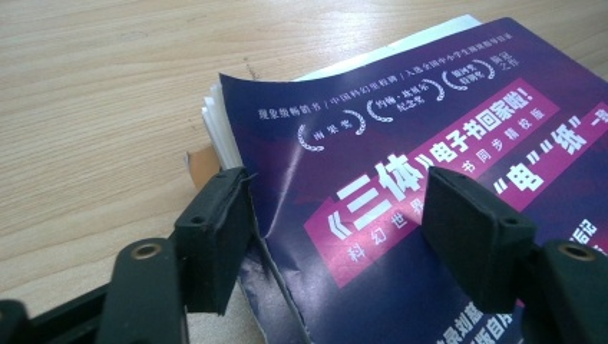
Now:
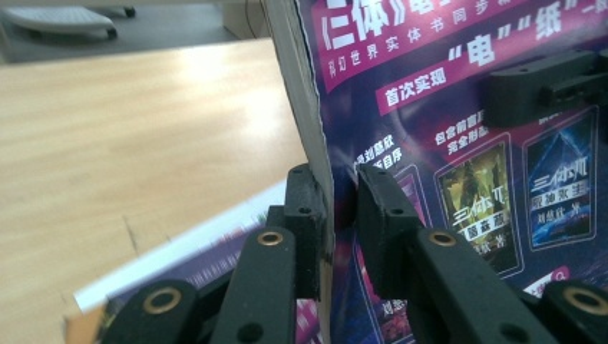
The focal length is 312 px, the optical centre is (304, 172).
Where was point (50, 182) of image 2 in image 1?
[169, 20]
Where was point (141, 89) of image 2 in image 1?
out of view
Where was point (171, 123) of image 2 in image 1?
out of view
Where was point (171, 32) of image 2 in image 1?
out of view
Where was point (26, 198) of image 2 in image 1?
[149, 33]
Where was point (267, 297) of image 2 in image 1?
on the gripper
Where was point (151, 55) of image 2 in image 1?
out of view
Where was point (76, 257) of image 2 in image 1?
[200, 91]
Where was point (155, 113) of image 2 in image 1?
out of view
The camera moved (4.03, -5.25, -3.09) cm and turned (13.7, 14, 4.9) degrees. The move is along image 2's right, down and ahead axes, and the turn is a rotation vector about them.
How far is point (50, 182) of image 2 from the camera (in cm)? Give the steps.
Same point in image 1: (169, 20)
Lens distortion: small
With the camera's turn undone = (169, 20) rotated by (-13.7, -14, -4.9) degrees = (72, 105)
Shift in y = 105 − 182 = -77 px
Pixels from centre = 105 − 172 = -67 px
Depth = (focal length × move down − pixels from centre × move ahead) ÷ shift = (312 × (-5.25) − (-67) × (-3.09)) ÷ (-77) = (-1638 − 207.03) ÷ (-77) = -1845.03 ÷ (-77) = 24.0 cm
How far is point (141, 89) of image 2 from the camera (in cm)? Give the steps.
Same point in image 1: out of view, so can't triangulate
Depth by eye ≈ 34.4 cm
